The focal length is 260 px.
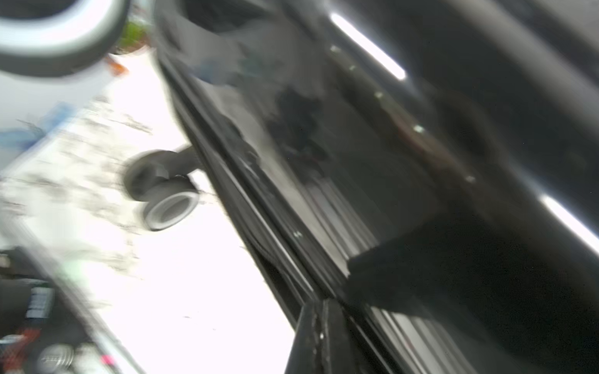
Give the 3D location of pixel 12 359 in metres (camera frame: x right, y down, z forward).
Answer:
(-0.354, 0.198, 0.352)

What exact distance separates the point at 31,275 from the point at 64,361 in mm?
138

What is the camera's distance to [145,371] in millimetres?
338

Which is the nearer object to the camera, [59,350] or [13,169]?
[59,350]

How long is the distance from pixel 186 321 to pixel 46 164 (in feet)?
1.33

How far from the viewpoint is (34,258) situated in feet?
1.38

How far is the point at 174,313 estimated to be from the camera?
360 mm

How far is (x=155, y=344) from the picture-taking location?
349 mm

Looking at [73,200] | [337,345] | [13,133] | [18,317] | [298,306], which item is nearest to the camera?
[337,345]

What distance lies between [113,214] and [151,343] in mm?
200

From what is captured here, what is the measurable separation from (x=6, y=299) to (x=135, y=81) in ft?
1.34

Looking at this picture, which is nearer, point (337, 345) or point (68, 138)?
point (337, 345)

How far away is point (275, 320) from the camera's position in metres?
0.34

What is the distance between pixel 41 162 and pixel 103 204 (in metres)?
0.18

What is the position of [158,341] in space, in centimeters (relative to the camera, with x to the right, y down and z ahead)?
(-17.7, 18.1, 35.0)

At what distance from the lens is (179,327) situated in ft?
1.16

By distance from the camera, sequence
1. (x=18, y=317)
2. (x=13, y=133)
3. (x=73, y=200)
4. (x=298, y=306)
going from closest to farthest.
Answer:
(x=298, y=306) < (x=18, y=317) < (x=73, y=200) < (x=13, y=133)

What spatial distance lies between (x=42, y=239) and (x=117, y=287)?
16.6cm

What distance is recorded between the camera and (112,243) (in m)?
0.41

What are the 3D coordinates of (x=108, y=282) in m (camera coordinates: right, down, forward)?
(-0.271, 0.125, 0.391)

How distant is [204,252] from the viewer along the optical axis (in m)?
0.39

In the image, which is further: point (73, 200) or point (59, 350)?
point (73, 200)

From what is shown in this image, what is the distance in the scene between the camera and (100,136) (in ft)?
1.67
